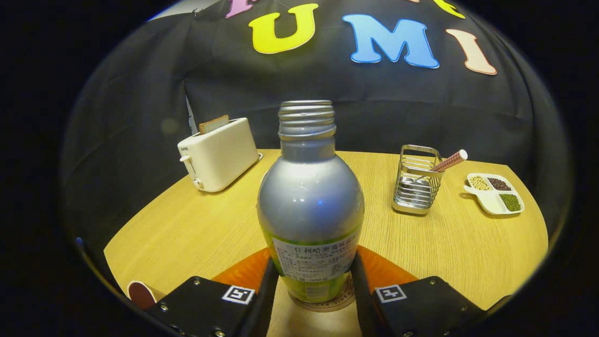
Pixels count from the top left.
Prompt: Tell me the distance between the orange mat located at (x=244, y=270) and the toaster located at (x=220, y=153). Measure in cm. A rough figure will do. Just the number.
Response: 37

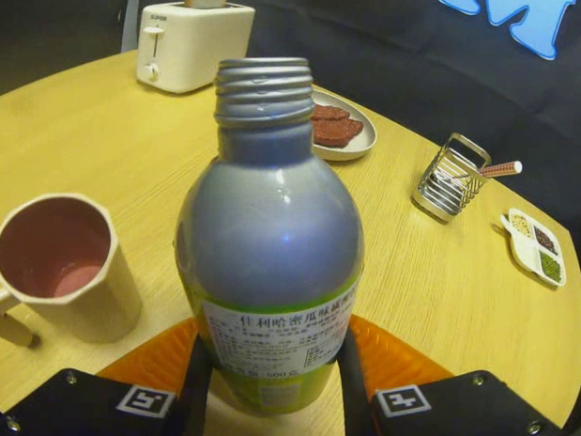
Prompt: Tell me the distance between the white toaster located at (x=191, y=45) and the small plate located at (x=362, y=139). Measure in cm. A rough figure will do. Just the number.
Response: 31

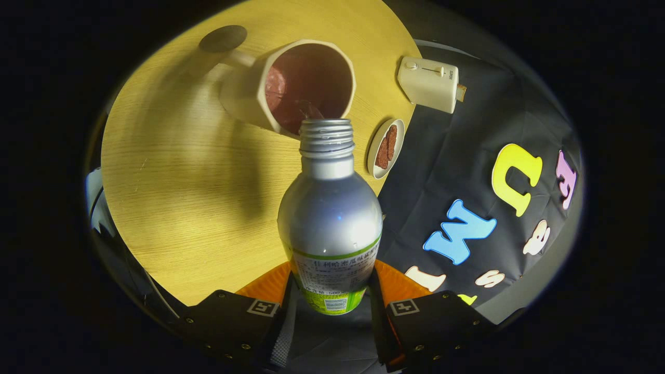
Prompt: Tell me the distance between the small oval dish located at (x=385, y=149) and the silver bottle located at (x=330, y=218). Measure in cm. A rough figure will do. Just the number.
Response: 44

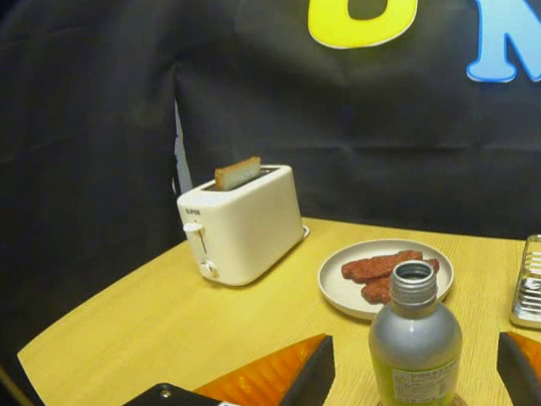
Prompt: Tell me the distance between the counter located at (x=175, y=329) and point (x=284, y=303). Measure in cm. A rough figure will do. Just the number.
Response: 17

